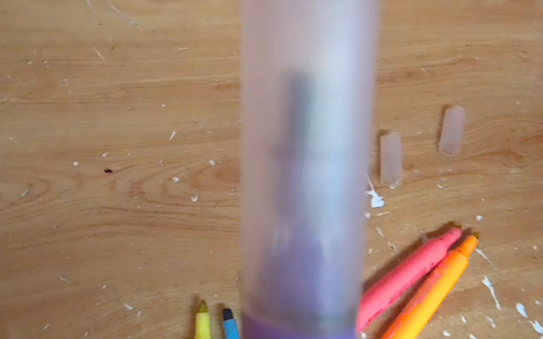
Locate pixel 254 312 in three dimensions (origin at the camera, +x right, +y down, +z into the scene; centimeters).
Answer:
(-0.2, 1.6, 4.9)

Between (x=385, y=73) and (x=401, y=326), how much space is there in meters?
0.20

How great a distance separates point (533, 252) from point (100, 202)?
1.021 feet

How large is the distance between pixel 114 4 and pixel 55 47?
0.185 feet

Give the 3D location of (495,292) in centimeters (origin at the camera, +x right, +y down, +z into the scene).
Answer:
(16.0, 8.2, 29.4)

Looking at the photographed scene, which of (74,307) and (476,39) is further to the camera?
(476,39)

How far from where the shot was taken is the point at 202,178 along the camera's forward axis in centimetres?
29.1

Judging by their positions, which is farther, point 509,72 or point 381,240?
point 509,72

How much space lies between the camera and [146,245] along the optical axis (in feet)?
0.87

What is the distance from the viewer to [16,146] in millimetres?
277

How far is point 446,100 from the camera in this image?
1.182ft

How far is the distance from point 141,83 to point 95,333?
163mm

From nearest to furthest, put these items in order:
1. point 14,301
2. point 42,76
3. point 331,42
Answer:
1. point 331,42
2. point 14,301
3. point 42,76

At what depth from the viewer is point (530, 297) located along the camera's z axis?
297mm

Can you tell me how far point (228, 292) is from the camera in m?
0.26

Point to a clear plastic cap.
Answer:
[309, 130]

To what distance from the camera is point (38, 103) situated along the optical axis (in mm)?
292

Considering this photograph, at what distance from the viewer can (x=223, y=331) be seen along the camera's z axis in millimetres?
250
